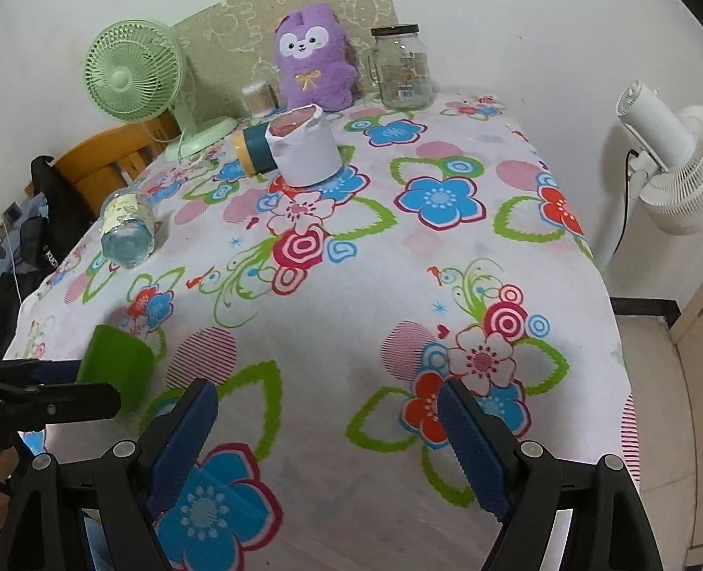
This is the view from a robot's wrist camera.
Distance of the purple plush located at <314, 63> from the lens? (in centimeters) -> Looks like 43.6 centimeters.
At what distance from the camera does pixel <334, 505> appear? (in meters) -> I'd estimate 0.127 meters.
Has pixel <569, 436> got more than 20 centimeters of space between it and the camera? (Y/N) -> N
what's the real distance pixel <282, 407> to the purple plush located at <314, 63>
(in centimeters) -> approx 51.5 centimeters
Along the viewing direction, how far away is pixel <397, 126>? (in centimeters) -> Estimated at 39.7 centimeters.
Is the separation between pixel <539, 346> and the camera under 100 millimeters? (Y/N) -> N
